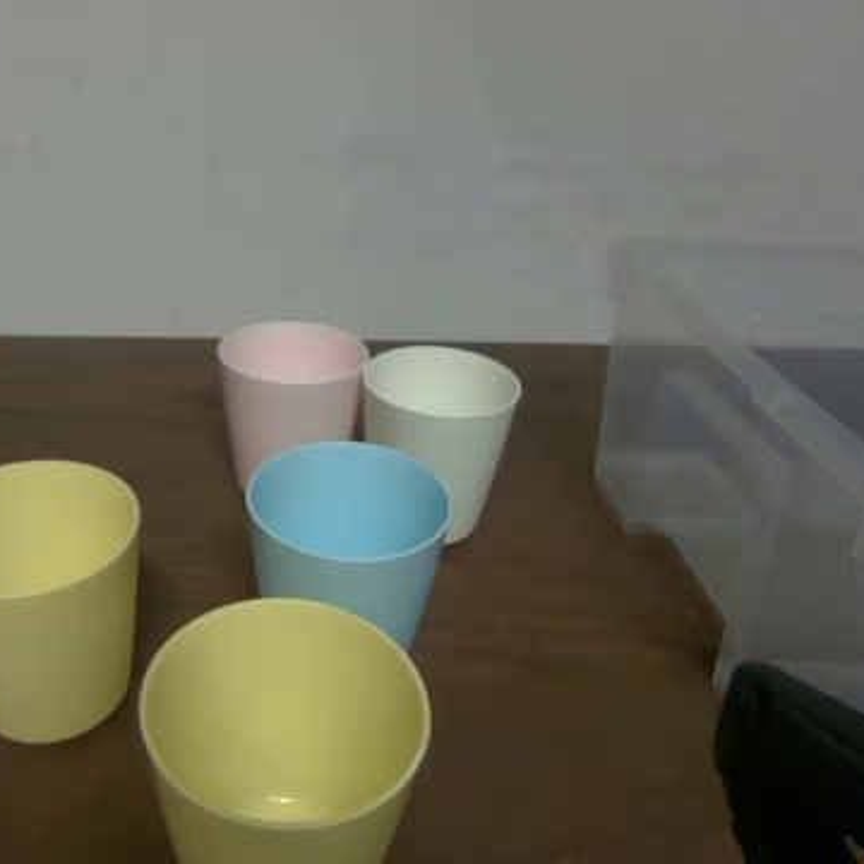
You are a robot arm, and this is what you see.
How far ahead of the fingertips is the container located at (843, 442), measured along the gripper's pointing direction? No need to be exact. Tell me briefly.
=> Roughly 15 centimetres ahead of the tips.
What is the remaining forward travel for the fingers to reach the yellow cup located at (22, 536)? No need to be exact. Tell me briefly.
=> Around 18 centimetres to go.
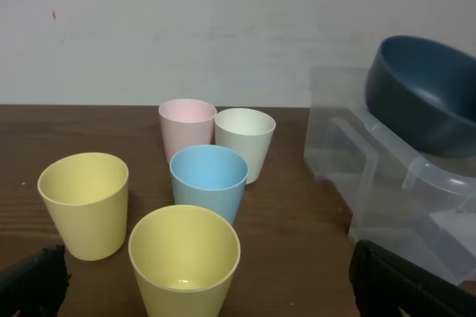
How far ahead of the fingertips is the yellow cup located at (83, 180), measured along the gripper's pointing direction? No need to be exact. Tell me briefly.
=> Roughly 18 centimetres ahead of the tips.
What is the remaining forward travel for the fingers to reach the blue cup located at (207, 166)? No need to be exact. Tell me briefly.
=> Around 21 centimetres to go.
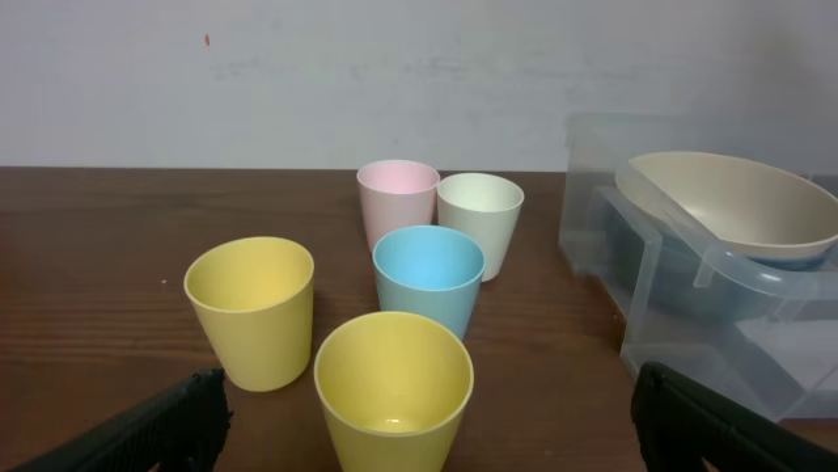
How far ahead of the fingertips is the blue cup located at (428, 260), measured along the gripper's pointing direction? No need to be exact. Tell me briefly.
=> Roughly 21 centimetres ahead of the tips.
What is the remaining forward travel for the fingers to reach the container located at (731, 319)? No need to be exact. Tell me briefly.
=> Around 13 centimetres to go.
